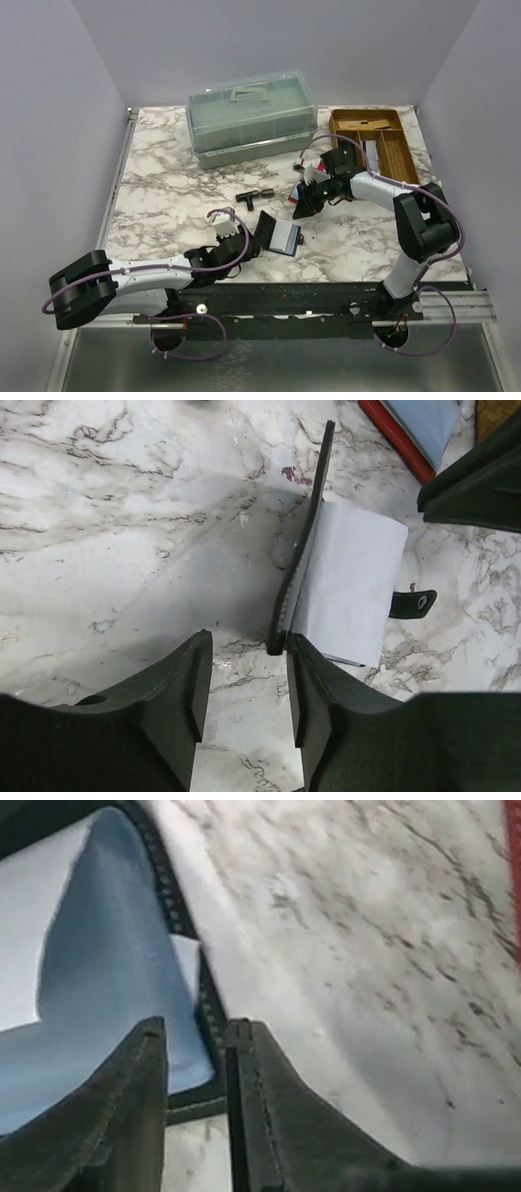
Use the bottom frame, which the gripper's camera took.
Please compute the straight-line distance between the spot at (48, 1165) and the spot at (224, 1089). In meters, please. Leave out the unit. 0.114
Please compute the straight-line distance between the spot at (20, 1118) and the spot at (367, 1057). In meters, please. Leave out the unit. 0.107
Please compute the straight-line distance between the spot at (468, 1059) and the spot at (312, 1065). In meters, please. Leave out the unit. 0.037
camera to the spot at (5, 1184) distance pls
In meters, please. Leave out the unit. 0.073
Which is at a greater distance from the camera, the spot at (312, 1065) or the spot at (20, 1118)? spot at (20, 1118)
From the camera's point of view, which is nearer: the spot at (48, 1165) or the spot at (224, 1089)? spot at (48, 1165)
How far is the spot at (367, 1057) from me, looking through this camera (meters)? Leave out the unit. 0.176
